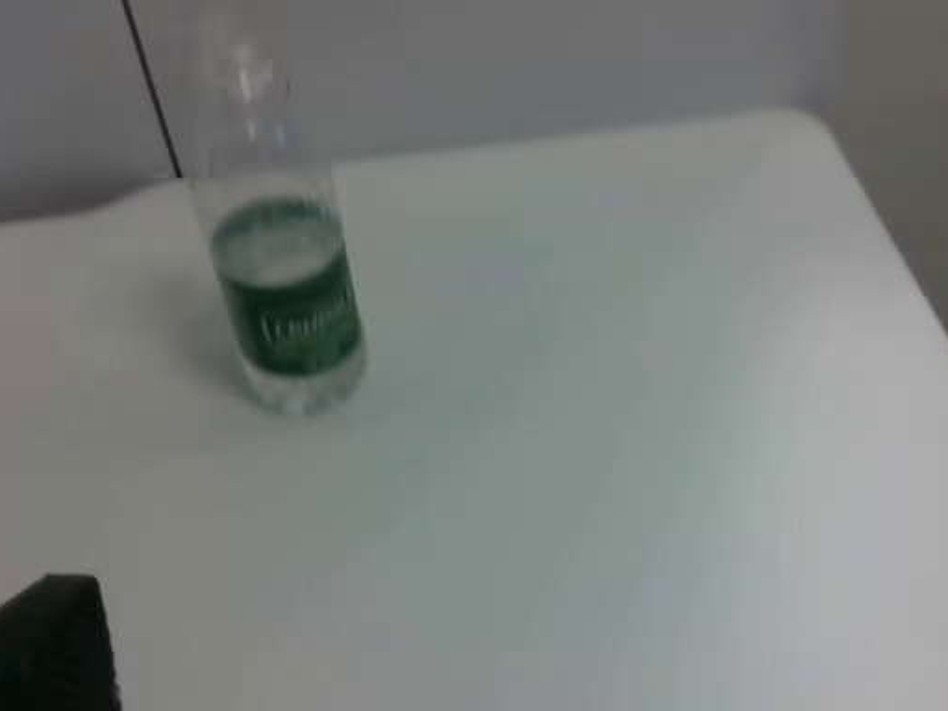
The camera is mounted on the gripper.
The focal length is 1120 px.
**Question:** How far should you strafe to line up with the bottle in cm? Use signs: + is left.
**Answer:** +9.8

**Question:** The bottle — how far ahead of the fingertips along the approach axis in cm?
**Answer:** 36.0

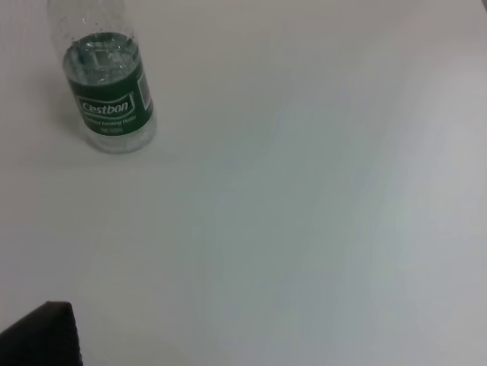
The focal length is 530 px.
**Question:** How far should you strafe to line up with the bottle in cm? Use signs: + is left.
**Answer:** +12.1

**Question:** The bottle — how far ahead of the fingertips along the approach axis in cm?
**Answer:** 28.2

